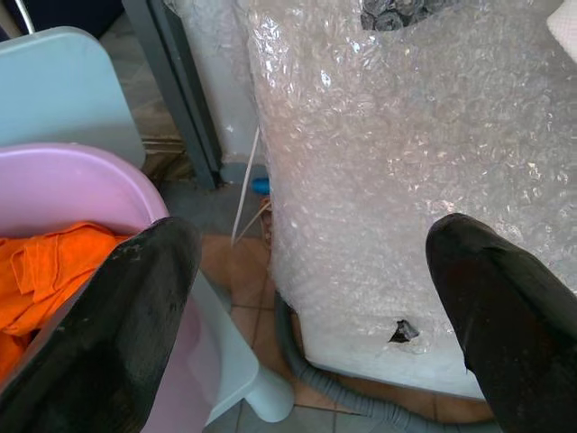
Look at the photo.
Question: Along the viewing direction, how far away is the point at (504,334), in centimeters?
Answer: 6.6 centimeters

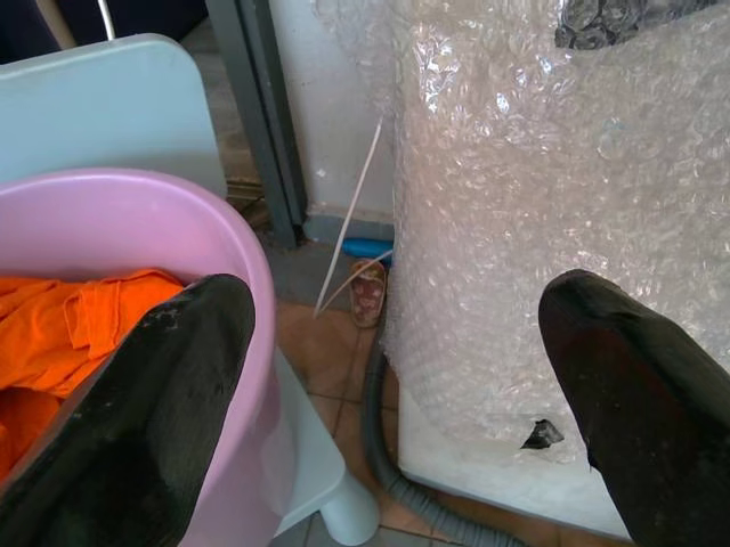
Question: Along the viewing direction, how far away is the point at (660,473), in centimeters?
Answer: 6.5 centimeters

